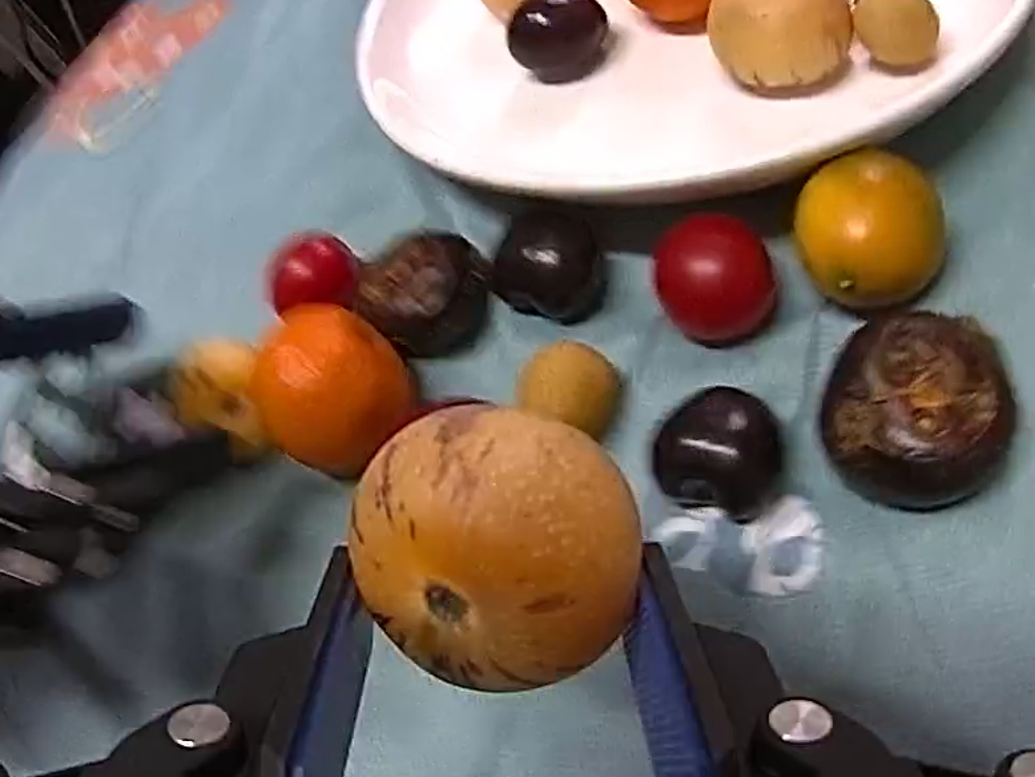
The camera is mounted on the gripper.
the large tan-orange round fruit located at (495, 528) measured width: 4cm
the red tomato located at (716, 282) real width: 3cm
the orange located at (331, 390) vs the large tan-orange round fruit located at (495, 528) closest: The large tan-orange round fruit
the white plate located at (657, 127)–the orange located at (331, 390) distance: 13cm
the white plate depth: 24cm
